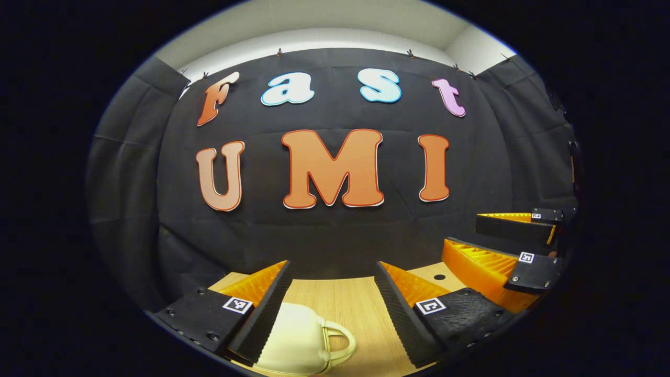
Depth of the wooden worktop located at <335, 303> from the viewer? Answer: The estimated depth of the wooden worktop located at <335, 303> from the camera is 50.1 centimetres.
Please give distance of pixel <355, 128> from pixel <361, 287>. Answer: The distance separating pixel <355, 128> and pixel <361, 287> is roughly 75.4 centimetres.
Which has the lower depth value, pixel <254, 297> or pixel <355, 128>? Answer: Depth-wise, of pixel <254, 297> and pixel <355, 128>, the nearer is pixel <254, 297>.
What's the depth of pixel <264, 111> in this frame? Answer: The photo places pixel <264, 111> at a depth of 59.1 centimetres.
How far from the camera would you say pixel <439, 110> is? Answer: The camera is separated from pixel <439, 110> by 60.5 centimetres.
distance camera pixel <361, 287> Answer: Seen from the camera, pixel <361, 287> lies at a depth of 61.3 centimetres.
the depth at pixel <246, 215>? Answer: Looking through the camera, pixel <246, 215> is about 62.6 centimetres away.
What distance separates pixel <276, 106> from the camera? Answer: The distance between the lens and pixel <276, 106> is 59.1 centimetres.
